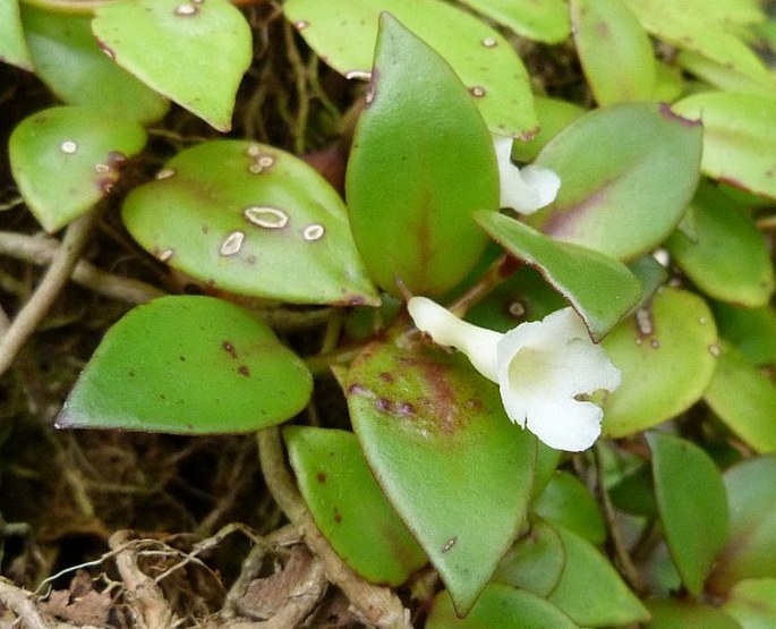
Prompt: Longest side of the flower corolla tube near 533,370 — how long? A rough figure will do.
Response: roughly 2 cm

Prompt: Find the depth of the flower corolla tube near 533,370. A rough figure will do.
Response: roughly 14 cm

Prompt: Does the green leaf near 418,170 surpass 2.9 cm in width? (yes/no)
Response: no

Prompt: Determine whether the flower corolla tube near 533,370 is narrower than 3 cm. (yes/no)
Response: yes

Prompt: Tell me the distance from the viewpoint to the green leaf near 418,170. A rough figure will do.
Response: roughly 15 cm

